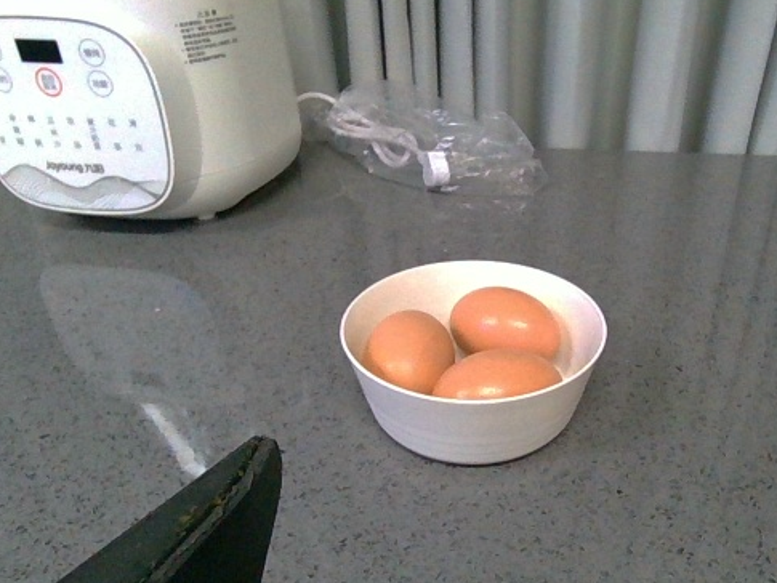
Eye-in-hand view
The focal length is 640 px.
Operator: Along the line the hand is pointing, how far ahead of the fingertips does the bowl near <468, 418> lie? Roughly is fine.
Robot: 12 cm.
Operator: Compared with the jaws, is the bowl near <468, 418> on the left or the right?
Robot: Left.
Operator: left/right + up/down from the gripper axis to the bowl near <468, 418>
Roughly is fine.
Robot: Left by 1 cm, down by 9 cm.
